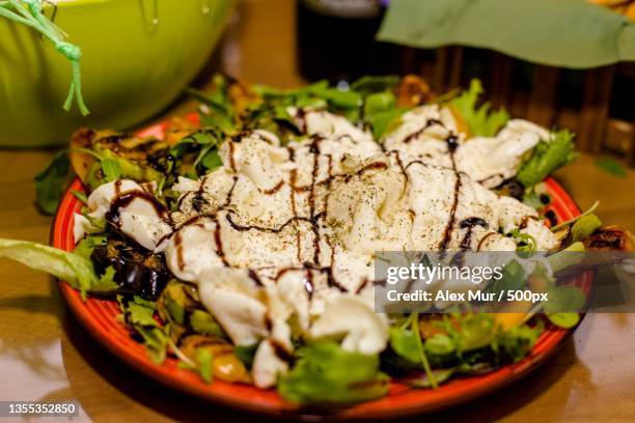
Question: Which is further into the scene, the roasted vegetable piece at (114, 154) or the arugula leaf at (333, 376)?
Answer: The roasted vegetable piece.

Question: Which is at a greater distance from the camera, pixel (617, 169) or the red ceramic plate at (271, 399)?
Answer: Pixel (617, 169).

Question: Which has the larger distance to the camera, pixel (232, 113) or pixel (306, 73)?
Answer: Pixel (306, 73).

